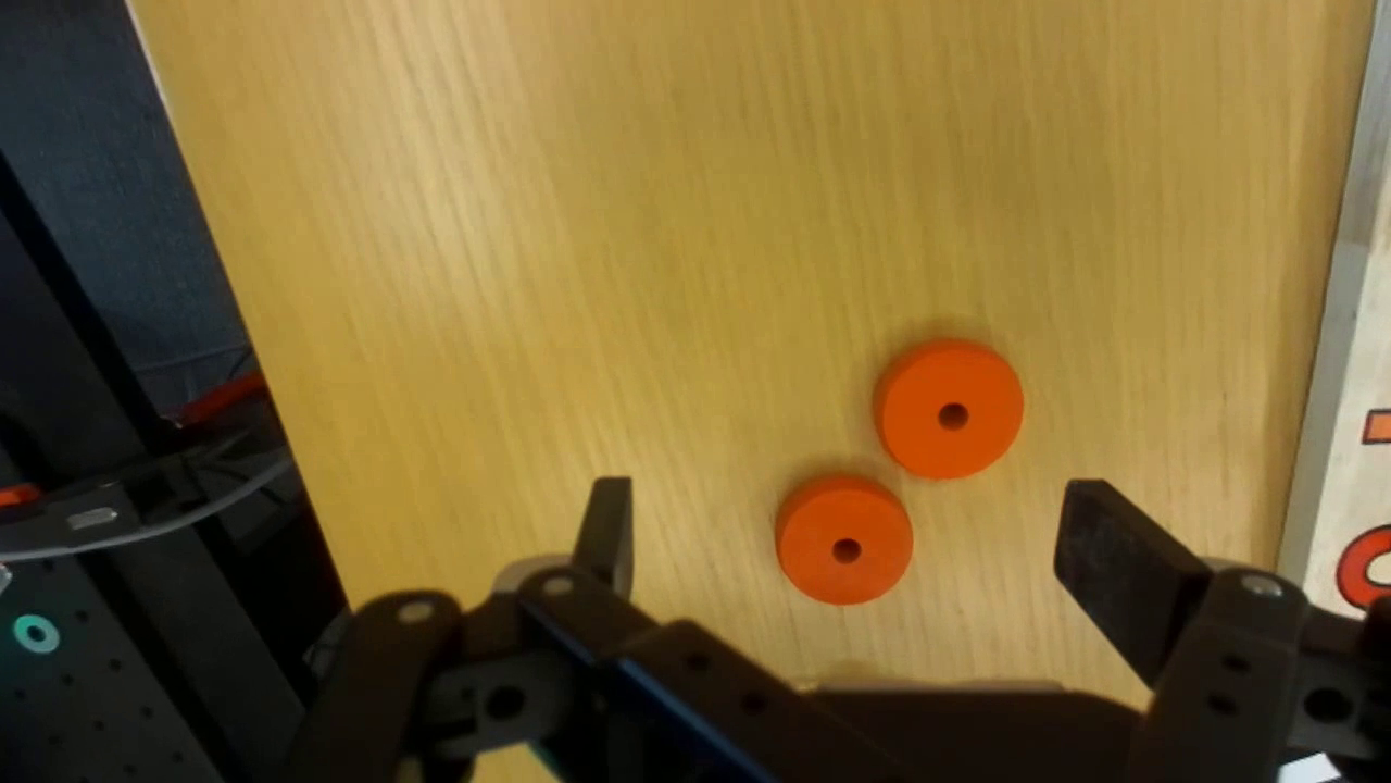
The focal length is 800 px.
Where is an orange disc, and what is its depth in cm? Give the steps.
Position in the image: (842, 518)
Edges: (776, 539), (912, 539)
Size in pixels = 912 - 776 = 136 px
Actual size ≈ 3.6 cm
Distance = focal length × actual size / size in pixels = 800 × 3.6 / 136 = 21.2 cm
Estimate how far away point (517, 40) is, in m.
0.188
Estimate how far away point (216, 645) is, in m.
0.348
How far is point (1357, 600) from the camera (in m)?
0.209
